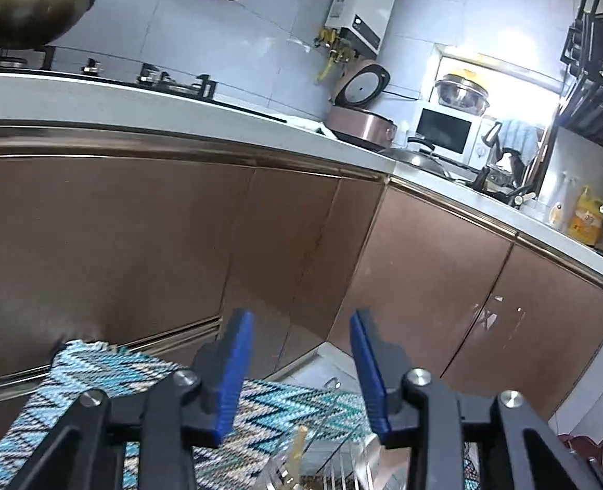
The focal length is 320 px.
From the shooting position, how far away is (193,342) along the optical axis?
0.57m

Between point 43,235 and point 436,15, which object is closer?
point 43,235

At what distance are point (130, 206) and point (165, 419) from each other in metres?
0.36

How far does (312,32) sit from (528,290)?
51.22 inches

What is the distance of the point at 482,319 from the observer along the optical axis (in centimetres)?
85.9

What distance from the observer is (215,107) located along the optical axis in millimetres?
387

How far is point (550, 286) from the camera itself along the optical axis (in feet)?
2.38

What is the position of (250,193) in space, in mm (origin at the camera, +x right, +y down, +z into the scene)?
(-86, -86, 532)

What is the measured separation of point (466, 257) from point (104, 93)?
3.135 feet

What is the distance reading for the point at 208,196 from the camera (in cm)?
46.0

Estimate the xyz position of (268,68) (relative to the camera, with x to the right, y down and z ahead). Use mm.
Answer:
(-131, -688, 1111)

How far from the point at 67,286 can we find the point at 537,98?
183.5 centimetres

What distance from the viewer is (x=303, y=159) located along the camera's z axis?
60.4 centimetres

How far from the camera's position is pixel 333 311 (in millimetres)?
1129

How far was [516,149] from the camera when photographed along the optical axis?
100.1 cm

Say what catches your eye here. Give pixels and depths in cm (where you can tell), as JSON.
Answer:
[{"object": "mat", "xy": [99, 377], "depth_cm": 32.5}, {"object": "ladle", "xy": [367, 461], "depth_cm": 22.6}, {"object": "chopstick", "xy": [296, 455]}]

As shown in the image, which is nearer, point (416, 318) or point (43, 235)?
point (43, 235)

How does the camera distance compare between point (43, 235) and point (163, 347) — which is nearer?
point (43, 235)
